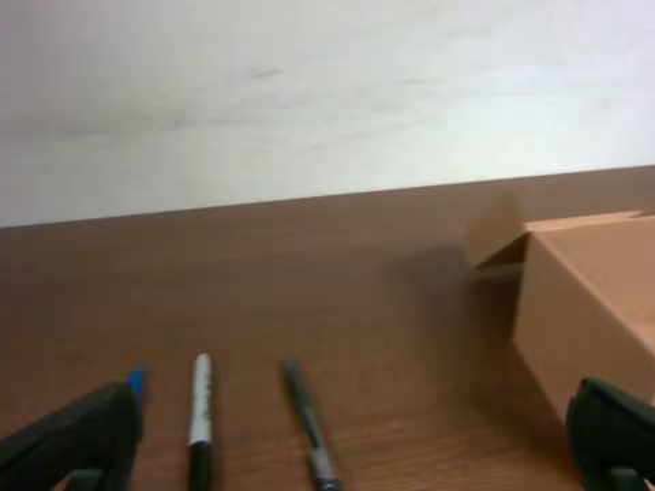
During a right-to-left gripper sweep in the camera's view, is the pen seen at (298, 383) reached before or after the gripper's present spot?
after
From the wrist camera's view, if the gripper slides left, is it moving toward or away from the pen seen at (298, 383)?
toward
